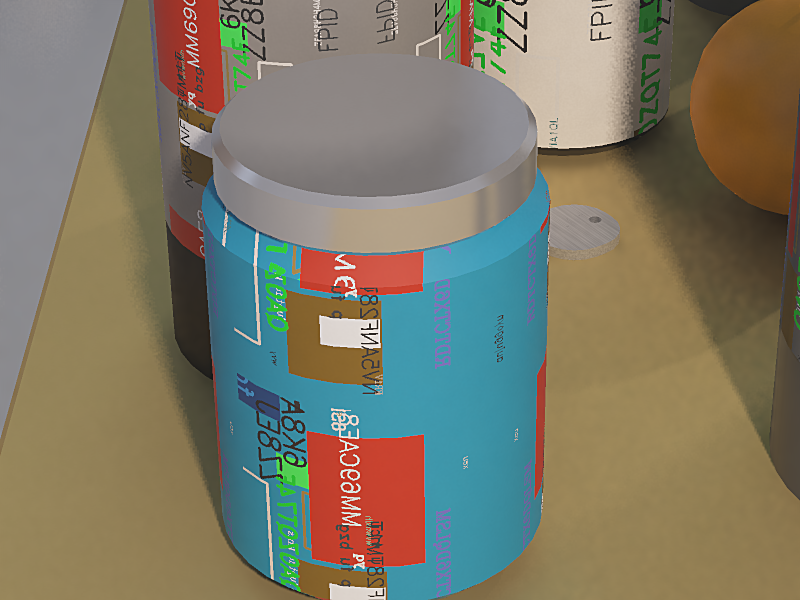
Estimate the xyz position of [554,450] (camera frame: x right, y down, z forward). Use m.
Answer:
(0.042, 0.041, 0.616)

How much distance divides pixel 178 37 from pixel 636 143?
21.9cm

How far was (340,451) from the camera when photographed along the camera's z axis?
1.739ft

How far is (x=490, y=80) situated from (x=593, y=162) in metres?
0.21

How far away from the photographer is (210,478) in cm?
60.7

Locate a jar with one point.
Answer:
(378, 325)

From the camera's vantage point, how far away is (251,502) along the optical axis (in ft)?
1.82

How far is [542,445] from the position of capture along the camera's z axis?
0.57 meters

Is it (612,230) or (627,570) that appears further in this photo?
(612,230)

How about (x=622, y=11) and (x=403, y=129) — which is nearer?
(x=403, y=129)

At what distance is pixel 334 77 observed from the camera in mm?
549

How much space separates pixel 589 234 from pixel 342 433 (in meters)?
0.20

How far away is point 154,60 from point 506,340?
0.481 ft

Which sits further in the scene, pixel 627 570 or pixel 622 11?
pixel 622 11

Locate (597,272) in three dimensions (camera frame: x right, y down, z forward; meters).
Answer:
(0.060, -0.008, 0.694)

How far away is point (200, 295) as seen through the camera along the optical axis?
634mm

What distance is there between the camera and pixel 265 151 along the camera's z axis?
51.8cm

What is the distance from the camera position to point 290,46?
578 millimetres
